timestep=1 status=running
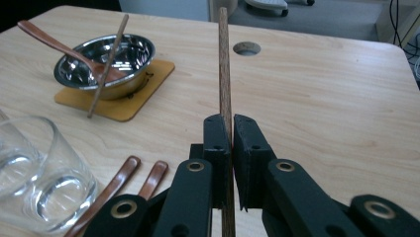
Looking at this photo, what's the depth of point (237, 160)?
Point (237, 160) sits about 0.087 meters away.

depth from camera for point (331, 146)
Roughly 0.238 meters.

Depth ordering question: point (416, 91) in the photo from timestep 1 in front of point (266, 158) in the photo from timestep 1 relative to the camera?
nope

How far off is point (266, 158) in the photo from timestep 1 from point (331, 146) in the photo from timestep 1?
Just about 0.201 meters.

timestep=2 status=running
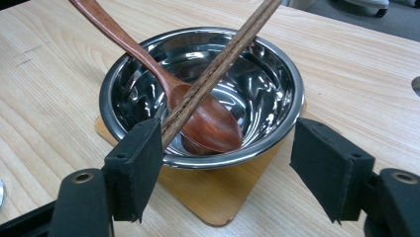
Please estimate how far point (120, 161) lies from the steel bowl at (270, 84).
~0.128 meters

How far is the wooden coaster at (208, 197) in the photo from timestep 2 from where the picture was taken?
0.142 meters.

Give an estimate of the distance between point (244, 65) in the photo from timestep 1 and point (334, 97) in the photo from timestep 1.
~0.139 meters

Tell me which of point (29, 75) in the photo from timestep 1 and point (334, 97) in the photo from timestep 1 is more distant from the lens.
It would be point (29, 75) in the photo from timestep 1.

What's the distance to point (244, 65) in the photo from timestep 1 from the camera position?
It's 0.351 meters away.

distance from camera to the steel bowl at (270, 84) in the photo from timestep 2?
0.162 meters or so.

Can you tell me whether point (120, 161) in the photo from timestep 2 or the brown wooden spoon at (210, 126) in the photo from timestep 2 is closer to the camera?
Looks like point (120, 161) in the photo from timestep 2.

